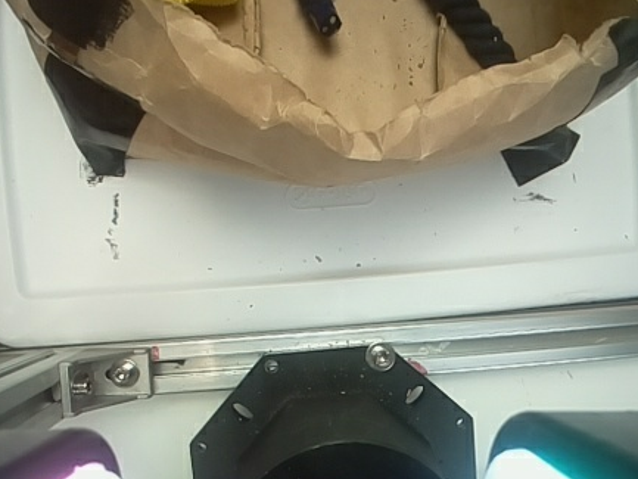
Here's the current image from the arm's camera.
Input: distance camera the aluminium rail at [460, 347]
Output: 28.4 centimeters
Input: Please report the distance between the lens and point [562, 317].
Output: 28.8 centimeters
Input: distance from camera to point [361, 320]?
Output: 28.2 centimeters
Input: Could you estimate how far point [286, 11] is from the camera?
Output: 29.1 centimeters
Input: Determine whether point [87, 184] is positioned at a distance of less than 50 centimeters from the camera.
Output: yes
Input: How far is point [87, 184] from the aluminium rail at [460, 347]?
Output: 24.2 centimeters
